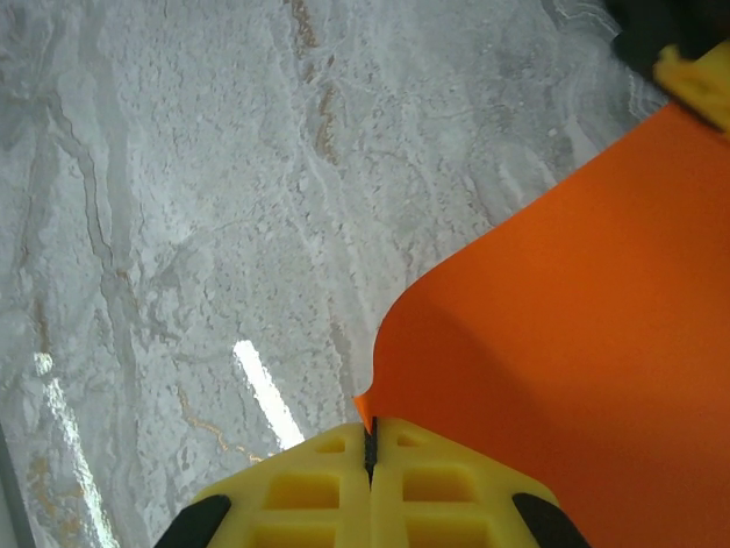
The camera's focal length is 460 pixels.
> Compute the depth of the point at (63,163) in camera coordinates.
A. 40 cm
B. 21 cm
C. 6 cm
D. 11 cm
B
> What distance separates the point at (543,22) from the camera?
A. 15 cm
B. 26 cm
A
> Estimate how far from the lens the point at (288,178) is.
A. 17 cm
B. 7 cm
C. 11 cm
A
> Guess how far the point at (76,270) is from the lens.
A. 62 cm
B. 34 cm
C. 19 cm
C
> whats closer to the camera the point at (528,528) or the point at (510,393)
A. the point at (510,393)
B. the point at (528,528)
B
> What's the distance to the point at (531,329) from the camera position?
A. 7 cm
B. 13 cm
B
